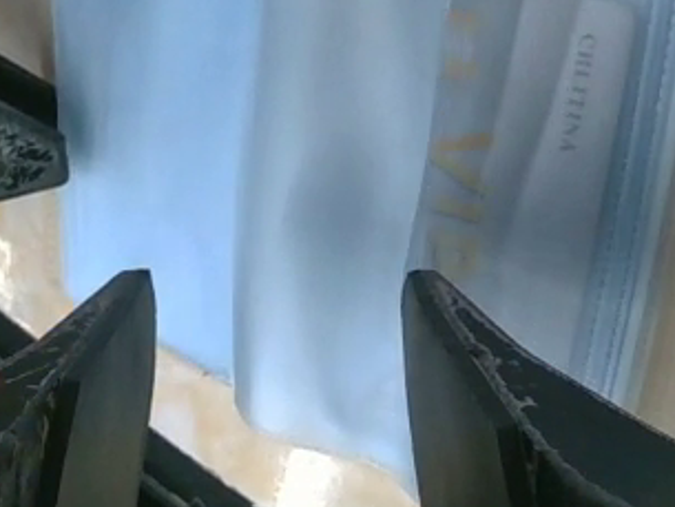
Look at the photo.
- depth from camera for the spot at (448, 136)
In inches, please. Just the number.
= 6.3
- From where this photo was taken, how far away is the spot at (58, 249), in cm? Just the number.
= 23.5
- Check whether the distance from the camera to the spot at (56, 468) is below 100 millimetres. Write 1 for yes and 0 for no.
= 1
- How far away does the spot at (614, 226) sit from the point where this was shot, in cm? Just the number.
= 15.0
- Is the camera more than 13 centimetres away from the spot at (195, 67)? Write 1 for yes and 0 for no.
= 1
